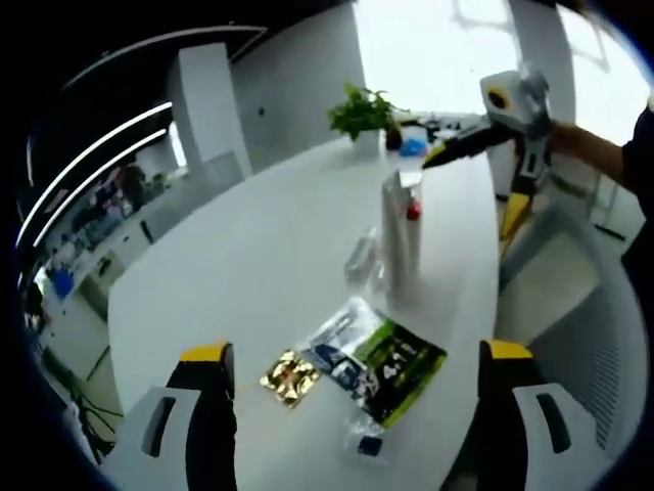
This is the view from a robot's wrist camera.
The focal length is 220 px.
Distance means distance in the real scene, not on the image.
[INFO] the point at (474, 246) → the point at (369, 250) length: 206 mm.
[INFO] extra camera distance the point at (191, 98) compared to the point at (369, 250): 1085 mm.
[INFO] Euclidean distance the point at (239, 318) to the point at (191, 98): 2645 mm.
